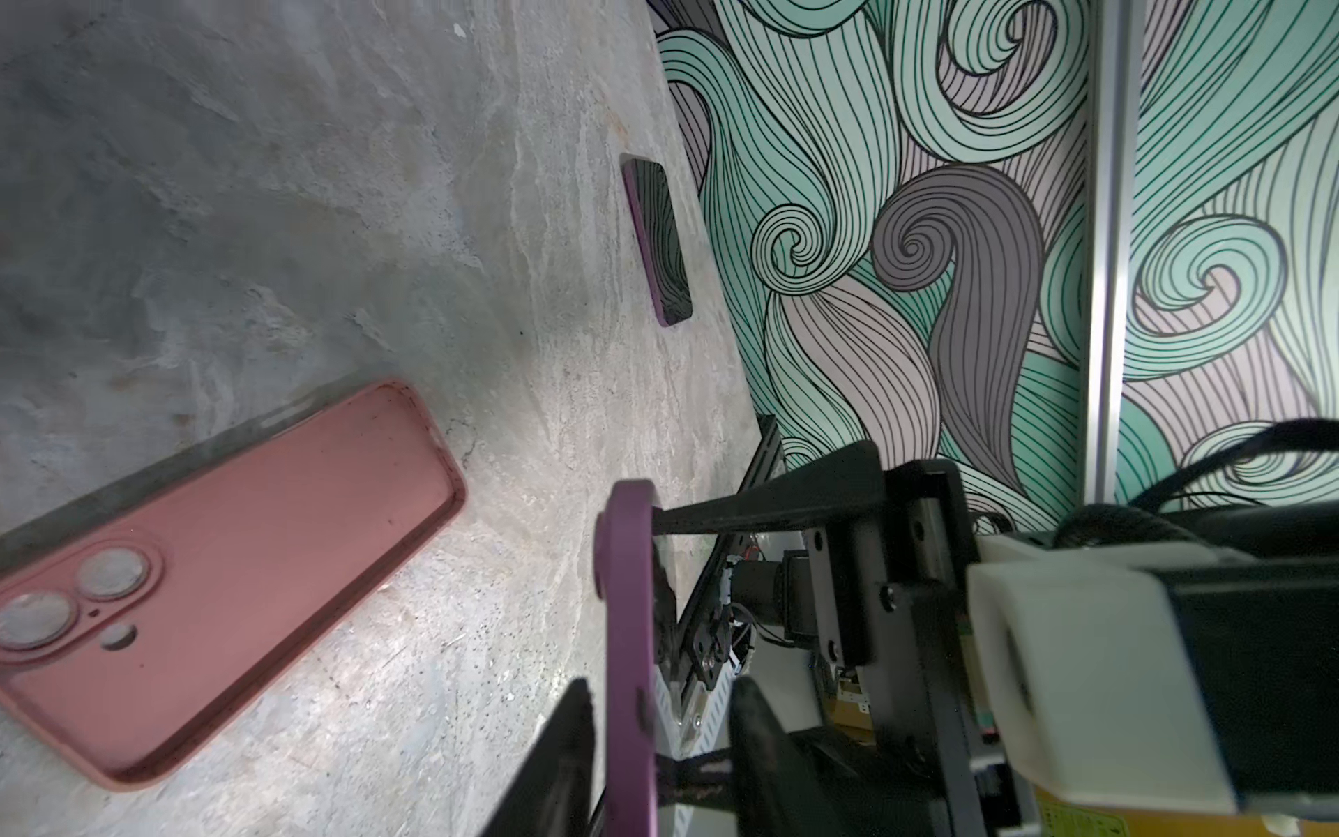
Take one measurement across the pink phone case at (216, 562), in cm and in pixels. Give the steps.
Physical size ≈ 7.6 cm
Edges: (172, 486), (280, 673)
Size in the image = √((280 − 172)² + (673 − 486)²) = 216 px
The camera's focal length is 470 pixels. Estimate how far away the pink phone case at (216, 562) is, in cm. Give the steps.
Depth = focal length × physical size / size in the image = 470 × 7.6 / 216 = 16.5 cm
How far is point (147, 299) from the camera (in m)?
0.163
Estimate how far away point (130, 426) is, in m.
0.157
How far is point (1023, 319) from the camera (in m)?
0.570
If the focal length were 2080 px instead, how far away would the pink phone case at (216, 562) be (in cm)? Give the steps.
Depth = focal length × physical size / size in the image = 2080 × 7.6 / 216 = 73.2 cm
